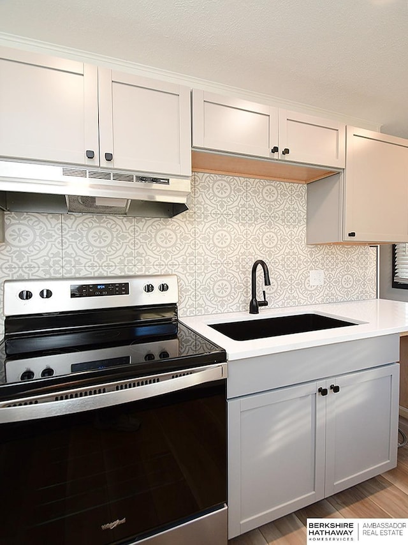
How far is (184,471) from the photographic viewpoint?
3.79 ft

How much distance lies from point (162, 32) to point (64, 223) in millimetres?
1048

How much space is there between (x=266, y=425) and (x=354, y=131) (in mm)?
1815

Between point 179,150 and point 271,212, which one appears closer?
point 179,150

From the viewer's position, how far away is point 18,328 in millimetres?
1399

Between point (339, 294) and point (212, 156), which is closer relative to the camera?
point (212, 156)

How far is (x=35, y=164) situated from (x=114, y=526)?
1.39 meters

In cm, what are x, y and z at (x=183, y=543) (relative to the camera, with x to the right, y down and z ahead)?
(-8, 105, 116)

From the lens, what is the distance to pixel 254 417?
1286 mm

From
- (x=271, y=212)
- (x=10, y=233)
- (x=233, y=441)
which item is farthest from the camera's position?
(x=271, y=212)

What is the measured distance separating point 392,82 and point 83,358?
2.35 m

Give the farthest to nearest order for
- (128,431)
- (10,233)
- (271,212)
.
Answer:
(271,212)
(10,233)
(128,431)

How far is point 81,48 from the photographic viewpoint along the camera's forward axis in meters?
1.55

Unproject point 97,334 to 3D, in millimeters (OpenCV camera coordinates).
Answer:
(-519, 304, 1467)

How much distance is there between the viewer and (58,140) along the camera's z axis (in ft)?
4.11

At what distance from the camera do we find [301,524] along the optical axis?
1424mm

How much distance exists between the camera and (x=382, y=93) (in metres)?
2.00

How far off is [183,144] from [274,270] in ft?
3.53

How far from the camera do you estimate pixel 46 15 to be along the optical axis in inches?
52.7

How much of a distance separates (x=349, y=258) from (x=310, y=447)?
151 centimetres

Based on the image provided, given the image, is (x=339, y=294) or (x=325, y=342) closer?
(x=325, y=342)

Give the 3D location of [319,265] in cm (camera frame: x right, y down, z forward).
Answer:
(88, -6, 228)

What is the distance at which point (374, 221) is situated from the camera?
2.01 meters
